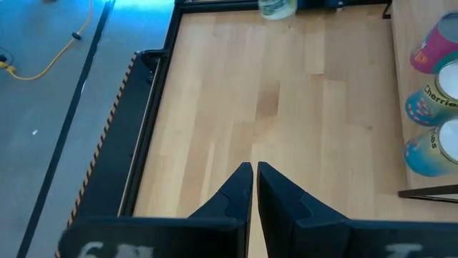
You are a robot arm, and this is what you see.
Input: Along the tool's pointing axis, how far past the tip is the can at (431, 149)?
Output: Counting only the direction the gripper points, the can at (431, 149) is ahead of the jaw tips by 194 mm.
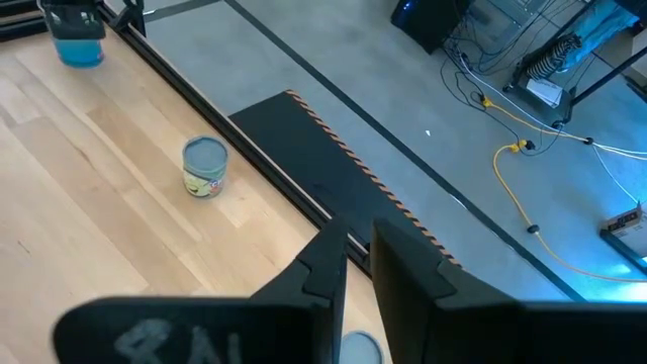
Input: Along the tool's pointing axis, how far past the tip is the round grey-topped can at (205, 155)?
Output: Counting only the direction the gripper points, the round grey-topped can at (205, 155) is ahead of the jaw tips by 362 mm.
